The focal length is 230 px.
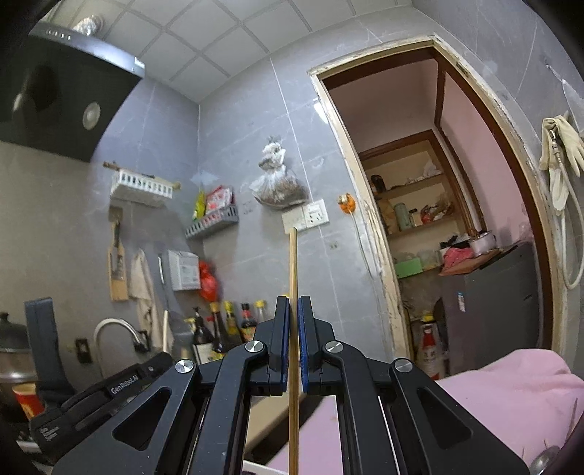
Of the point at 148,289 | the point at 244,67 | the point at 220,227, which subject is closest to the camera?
the point at 148,289

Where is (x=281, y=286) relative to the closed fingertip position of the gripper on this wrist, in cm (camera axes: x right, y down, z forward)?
(-3.2, 12.1, 70.2)

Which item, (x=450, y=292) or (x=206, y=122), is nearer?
(x=450, y=292)

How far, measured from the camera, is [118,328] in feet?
1.845

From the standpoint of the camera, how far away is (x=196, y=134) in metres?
1.195

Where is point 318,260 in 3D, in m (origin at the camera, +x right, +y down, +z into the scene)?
(0.098, 0.058, 0.777)

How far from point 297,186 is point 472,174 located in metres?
1.487

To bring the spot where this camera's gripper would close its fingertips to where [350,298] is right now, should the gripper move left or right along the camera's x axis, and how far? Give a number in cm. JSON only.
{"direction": "right", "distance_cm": 20.2}

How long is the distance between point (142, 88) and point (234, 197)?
89.8 cm

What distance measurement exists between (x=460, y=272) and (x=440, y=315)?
2.087ft

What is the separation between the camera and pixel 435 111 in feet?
4.489

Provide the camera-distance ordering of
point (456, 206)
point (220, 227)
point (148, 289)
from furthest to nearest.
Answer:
point (456, 206), point (220, 227), point (148, 289)

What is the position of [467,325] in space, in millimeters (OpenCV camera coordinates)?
(888, 404, 807)

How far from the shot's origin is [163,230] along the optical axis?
857 millimetres

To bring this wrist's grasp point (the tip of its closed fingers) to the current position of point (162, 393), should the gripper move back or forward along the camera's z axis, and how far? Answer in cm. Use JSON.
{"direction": "back", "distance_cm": 8.0}

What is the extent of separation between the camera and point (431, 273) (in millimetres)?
1675

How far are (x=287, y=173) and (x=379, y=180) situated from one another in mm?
1468

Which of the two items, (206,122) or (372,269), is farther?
(206,122)

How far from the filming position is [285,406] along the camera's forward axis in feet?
1.340

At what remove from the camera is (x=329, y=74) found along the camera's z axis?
87.5 centimetres

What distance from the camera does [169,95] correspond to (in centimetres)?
102.1

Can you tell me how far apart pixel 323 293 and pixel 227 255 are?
1.524 ft

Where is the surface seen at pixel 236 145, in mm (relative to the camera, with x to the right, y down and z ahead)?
(-267, -489, 1024)

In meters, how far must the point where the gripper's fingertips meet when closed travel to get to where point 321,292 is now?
0.653

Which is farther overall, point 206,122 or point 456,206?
point 456,206

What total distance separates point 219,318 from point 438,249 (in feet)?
6.006

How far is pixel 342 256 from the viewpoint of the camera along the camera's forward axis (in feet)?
2.428
